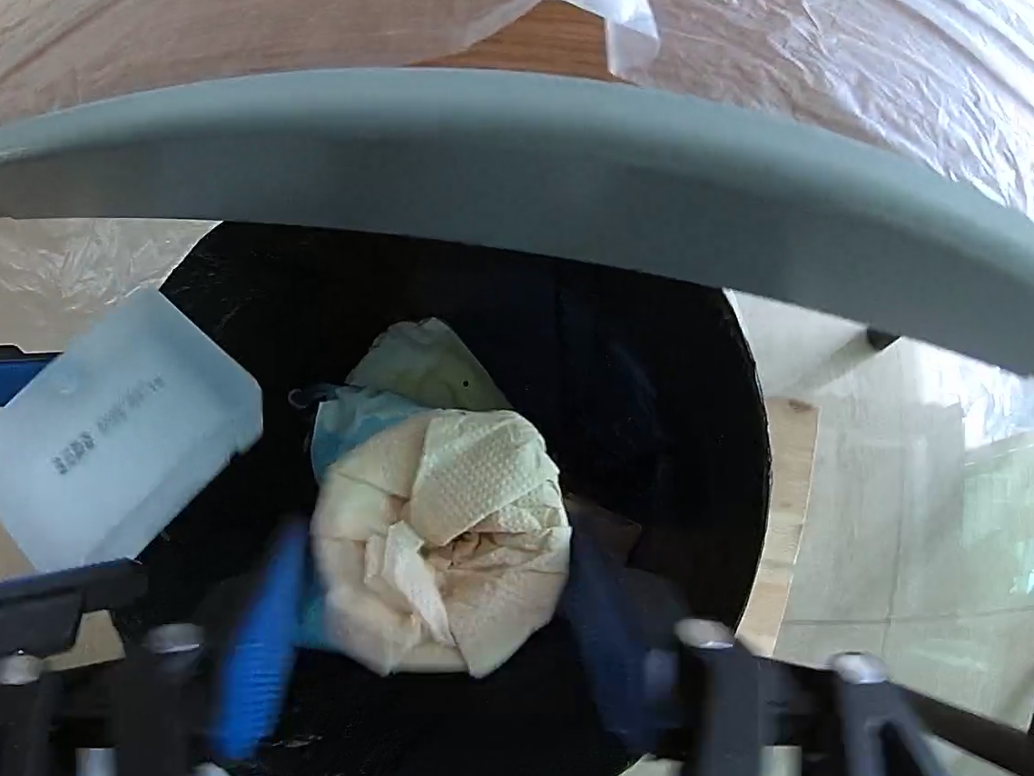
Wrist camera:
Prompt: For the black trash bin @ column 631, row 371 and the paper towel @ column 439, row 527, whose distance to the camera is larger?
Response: black trash bin

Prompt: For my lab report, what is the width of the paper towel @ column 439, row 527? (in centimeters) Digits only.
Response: 5.1

